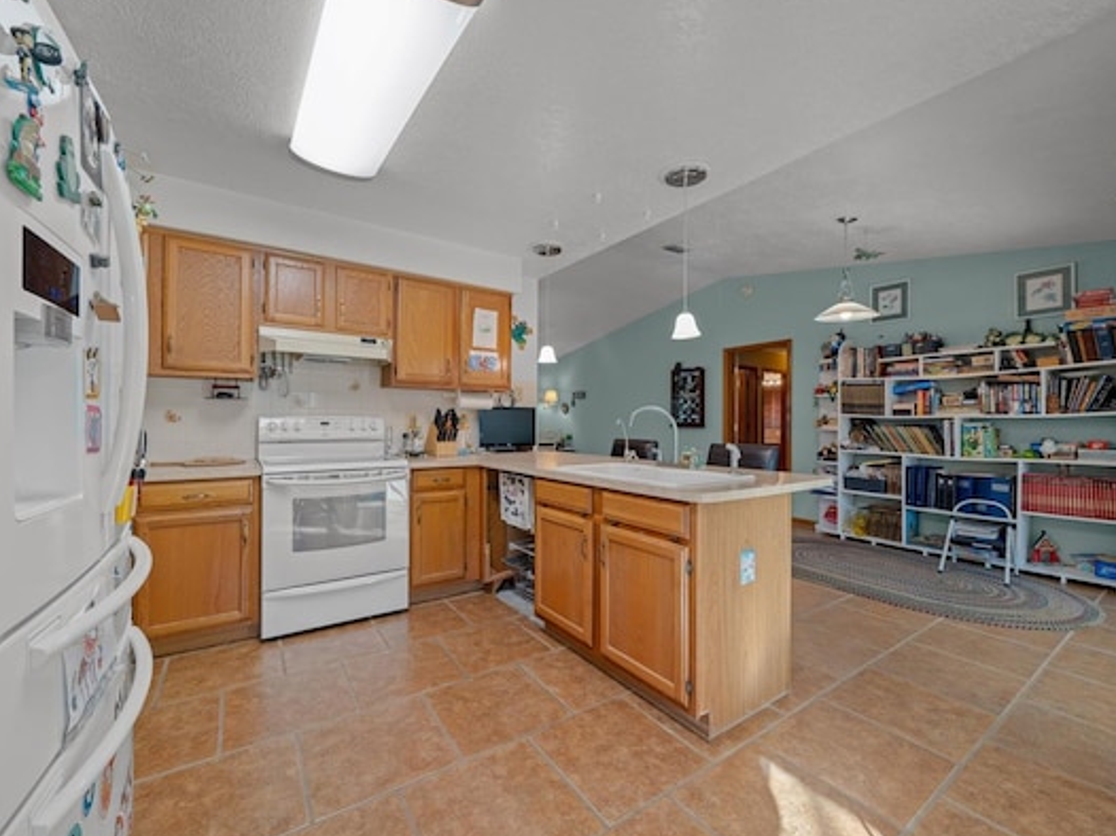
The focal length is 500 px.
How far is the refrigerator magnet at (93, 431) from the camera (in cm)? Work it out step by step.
Edges: (94, 403), (93, 454)
Real size ≈ 9.2 cm
Apparent size = √((94 - 93)² + (454 - 403)²) = 51 px
Depth = focal length · real size / apparent size = 500 · 9.2 / 51 = 90.2 cm
